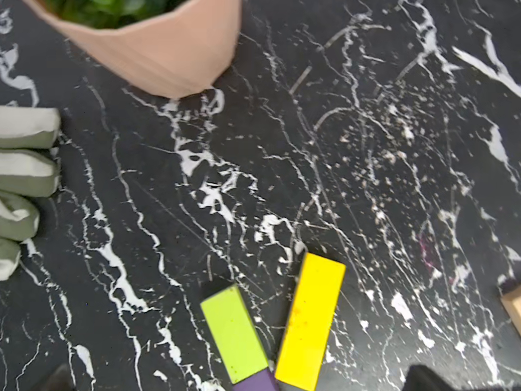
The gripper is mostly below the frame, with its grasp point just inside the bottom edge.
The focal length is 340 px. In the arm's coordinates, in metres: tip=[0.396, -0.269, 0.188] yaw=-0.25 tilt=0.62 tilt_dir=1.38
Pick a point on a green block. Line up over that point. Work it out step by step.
Green block: pixel (226, 312)
Spot straight below the gripper: (255, 298)
Gap right in the picture ≈ -0.022 m
Gap up in the picture ≈ -0.009 m
Picture right, in the arm's axes = (cos(yaw), sin(yaw)) = (cos(-0.25), sin(-0.25)) = (0.969, -0.247)
Picture up, in the arm's axes = (-sin(yaw), cos(yaw)) = (0.247, 0.969)
Move = gap right · picture right + gap up · picture up = -0.022 · (0.969, -0.247) + (-0.009) · (0.247, 0.969) = (-0.024, -0.003) m
Target = tip + move = (0.396, -0.269) + (-0.024, -0.003) = (0.372, -0.272) m
Distance to move = √((-0.024)² + (-0.003)²) = 0.024 m
Already lined up (within 0.02 m)? 0.024 ≥ 0.02, so no
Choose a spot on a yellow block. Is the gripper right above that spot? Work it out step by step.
Yellow block: pixel (323, 273)
Spot straight below the gripper: (255, 298)
Gap right in the picture ≈ 0.052 m
Gap up in the picture ≈ 0.019 m
Picture right, in the arm's axes = (cos(yaw), sin(yaw)) = (cos(-0.25), sin(-0.25)) = (0.969, -0.247)
Picture up, in the arm's axes = (-sin(yaw), cos(yaw)) = (0.247, 0.969)
Move = gap right · picture right + gap up · picture up = 0.052 · (0.969, -0.247) + 0.019 · (0.247, 0.969) = (0.055, 0.006) m
Target = tip + move = (0.396, -0.269) + (0.055, 0.006) = (0.451, -0.263) m
Distance to move = √(0.055² + 0.006²) = 0.055 m
Lined up (within 0.02 m)? 0.055 ≥ 0.02, so no
